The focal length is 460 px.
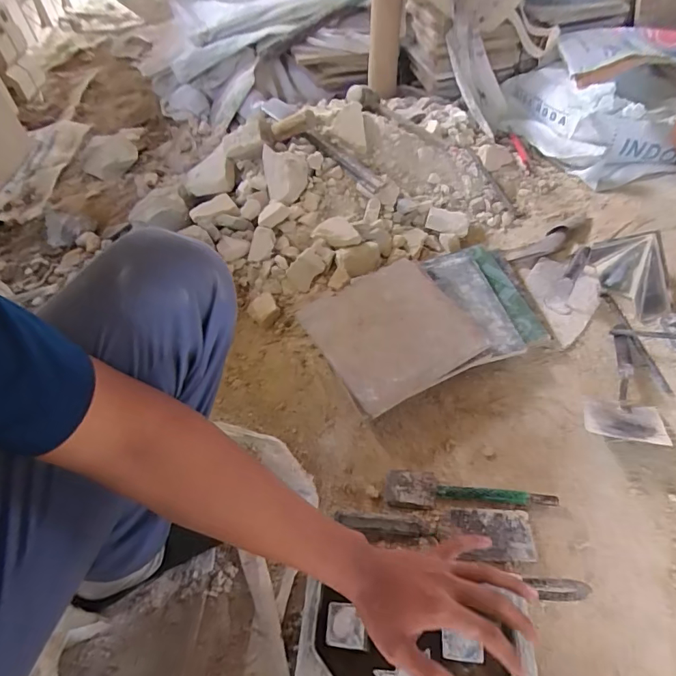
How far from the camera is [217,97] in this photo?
144.9cm

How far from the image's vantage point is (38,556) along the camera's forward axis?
39.9 centimetres

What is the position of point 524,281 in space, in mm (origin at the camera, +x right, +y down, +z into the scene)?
(385, -117, 955)

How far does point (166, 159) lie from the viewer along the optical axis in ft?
4.62

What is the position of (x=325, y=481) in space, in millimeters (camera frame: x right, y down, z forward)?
(-20, 224, 719)

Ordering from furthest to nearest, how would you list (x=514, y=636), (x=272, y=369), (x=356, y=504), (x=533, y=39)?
(x=533, y=39) → (x=272, y=369) → (x=356, y=504) → (x=514, y=636)

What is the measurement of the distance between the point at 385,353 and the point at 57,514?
0.52 m

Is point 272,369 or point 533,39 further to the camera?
point 533,39

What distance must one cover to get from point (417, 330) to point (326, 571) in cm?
45.6

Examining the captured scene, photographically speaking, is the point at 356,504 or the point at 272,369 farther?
the point at 272,369

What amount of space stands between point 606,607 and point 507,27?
1468mm

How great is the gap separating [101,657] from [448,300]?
73.7 centimetres

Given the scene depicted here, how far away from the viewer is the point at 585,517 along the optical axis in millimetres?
650

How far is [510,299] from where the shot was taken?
88.8 cm

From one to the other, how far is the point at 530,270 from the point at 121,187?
112.7cm

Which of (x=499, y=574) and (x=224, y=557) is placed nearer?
(x=499, y=574)

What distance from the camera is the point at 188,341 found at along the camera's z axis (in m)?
0.41

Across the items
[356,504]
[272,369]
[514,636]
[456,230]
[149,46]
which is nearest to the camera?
[514,636]

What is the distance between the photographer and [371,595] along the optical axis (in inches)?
16.75

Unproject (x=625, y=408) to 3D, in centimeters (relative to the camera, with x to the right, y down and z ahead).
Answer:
(46.3, 11.4, 74.1)

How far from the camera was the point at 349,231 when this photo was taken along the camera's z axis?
1010mm

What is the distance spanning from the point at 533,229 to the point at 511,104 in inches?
21.24

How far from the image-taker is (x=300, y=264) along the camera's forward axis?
38.20 inches
